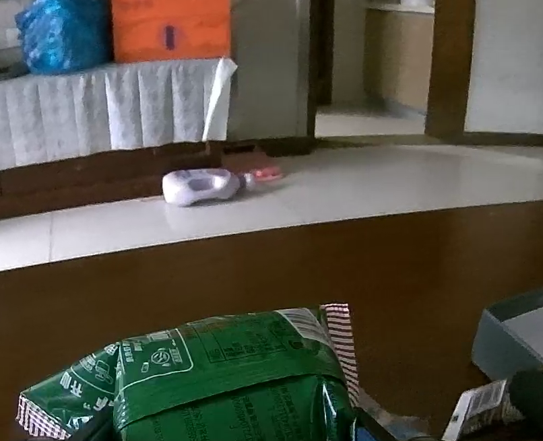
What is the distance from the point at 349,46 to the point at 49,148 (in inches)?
107.77

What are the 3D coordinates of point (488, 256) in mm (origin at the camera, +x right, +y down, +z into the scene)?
(213, 29, 457)

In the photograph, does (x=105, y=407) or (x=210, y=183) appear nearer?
(x=105, y=407)

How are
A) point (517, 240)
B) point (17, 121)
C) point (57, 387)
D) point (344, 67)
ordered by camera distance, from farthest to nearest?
1. point (344, 67)
2. point (17, 121)
3. point (517, 240)
4. point (57, 387)

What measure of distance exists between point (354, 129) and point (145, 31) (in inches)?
64.14

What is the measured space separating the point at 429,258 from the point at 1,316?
372 mm

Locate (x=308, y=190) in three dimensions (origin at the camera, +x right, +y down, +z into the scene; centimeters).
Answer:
(14.4, -11.7, 196.5)

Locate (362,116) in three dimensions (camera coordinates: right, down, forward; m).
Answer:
(0.624, -0.725, 3.375)

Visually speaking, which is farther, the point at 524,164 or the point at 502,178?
the point at 524,164

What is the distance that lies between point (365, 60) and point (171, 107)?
2.491 metres

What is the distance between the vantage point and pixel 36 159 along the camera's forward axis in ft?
5.358

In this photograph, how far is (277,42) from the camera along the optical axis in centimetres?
219.6

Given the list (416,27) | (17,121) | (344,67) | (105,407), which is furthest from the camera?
(344,67)

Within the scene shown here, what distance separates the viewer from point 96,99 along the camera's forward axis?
1625mm

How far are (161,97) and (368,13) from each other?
100.17 inches

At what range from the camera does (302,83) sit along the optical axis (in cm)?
232.1

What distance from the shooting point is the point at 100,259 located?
1.402ft

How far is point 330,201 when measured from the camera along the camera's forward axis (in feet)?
6.153

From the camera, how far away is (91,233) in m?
1.564

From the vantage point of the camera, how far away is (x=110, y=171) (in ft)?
5.776

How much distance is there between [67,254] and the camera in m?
1.430

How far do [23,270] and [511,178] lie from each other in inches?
96.93

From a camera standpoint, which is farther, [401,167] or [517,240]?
[401,167]
